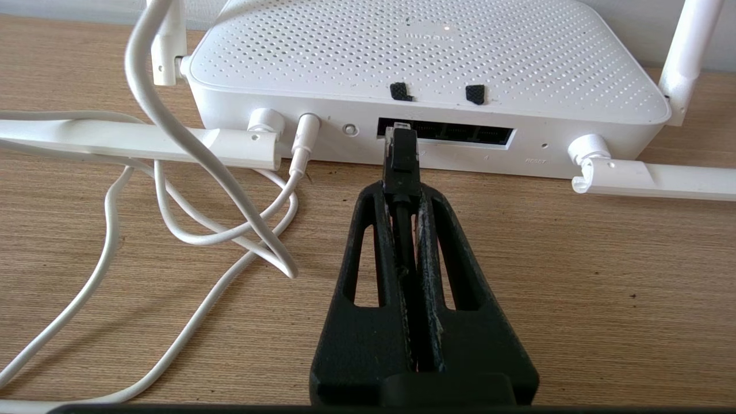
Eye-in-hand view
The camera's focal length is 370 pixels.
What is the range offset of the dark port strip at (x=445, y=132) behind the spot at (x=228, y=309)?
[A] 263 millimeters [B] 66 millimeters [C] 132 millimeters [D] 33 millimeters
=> D
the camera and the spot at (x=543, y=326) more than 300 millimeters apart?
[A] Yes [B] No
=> B
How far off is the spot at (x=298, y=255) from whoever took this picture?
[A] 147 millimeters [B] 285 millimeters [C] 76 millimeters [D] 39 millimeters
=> A
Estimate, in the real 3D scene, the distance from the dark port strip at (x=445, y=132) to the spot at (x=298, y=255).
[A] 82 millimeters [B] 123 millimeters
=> A
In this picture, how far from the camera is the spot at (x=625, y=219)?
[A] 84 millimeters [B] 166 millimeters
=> B
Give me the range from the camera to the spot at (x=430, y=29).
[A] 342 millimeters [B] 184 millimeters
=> B
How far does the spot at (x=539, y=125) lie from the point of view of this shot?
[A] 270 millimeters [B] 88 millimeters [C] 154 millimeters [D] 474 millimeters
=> C
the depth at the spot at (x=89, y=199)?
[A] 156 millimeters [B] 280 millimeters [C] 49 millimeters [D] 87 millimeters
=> A
